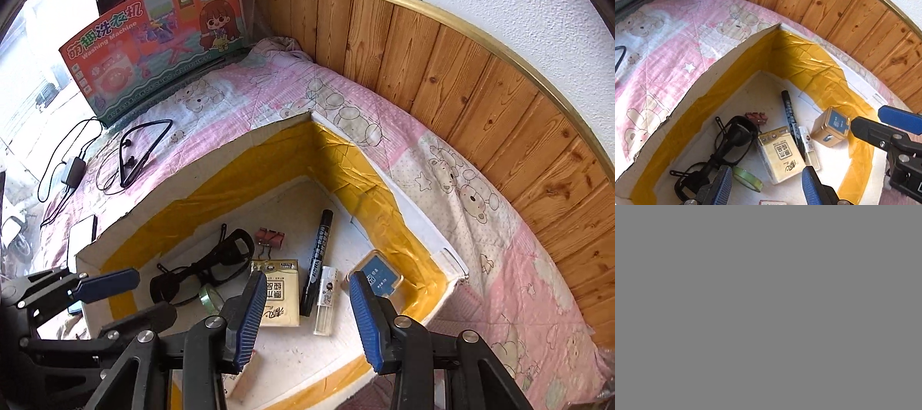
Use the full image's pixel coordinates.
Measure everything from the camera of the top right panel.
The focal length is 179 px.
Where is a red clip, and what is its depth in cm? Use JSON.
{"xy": [757, 117], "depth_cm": 28.7}
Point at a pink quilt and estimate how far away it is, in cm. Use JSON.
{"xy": [658, 41], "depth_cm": 30.2}
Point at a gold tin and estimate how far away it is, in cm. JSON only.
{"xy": [830, 127], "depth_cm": 27.0}
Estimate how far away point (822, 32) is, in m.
0.464
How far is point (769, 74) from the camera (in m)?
0.334
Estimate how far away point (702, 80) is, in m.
0.164
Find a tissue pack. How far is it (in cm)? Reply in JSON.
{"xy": [779, 155], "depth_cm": 25.0}
